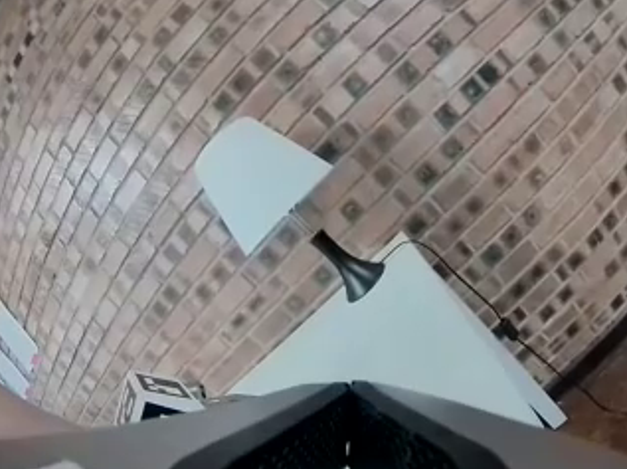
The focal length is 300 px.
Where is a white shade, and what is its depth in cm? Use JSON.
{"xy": [252, 173], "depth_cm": 42.7}
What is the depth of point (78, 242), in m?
0.678
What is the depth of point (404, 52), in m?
0.558
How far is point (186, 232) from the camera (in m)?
0.662
